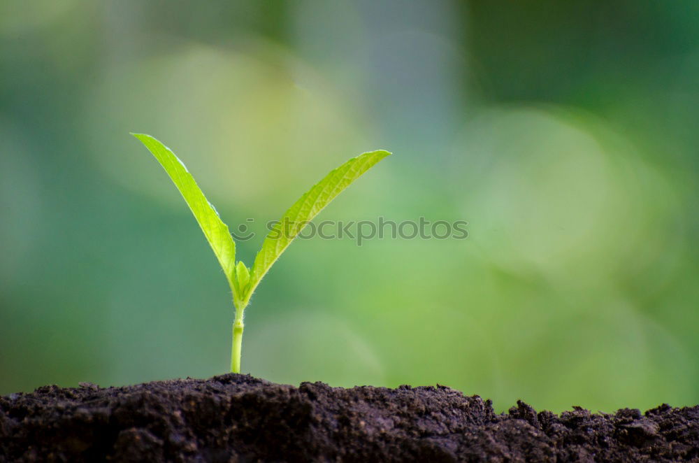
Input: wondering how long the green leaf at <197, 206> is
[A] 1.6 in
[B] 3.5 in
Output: A
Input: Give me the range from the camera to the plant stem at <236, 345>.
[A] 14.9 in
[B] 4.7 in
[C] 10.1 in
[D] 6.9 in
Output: D
